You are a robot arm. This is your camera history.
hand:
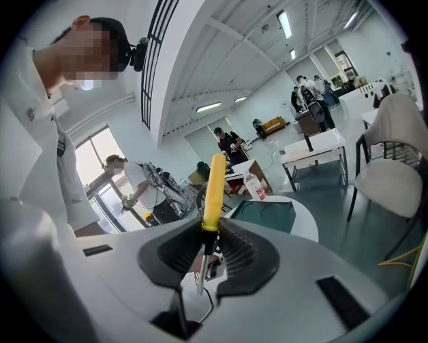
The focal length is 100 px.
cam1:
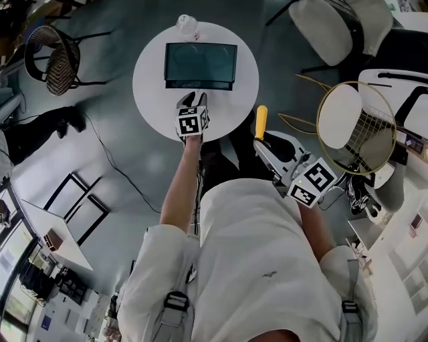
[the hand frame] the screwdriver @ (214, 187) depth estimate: 0.1 meters
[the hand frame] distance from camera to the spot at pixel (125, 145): 3.0 meters
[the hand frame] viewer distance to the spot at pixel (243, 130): 5.3 meters
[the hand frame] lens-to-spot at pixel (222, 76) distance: 2.4 meters
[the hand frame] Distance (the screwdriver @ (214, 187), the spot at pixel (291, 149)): 1.4 meters
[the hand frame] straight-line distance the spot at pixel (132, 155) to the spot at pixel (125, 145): 0.5 meters
